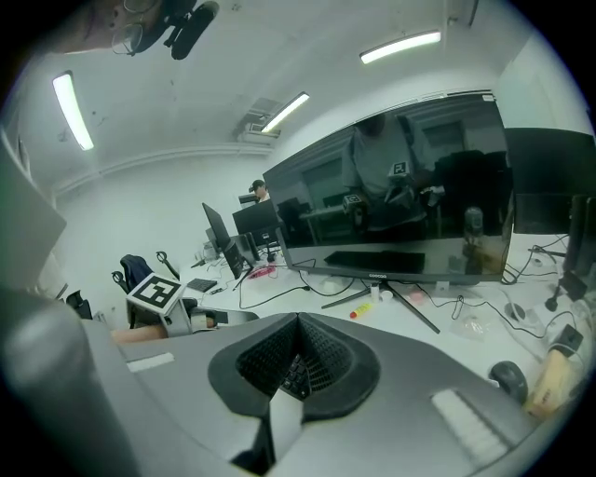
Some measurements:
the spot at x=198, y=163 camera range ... 255 cm
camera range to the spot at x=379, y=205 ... 27 cm
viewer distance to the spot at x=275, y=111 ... 268 cm
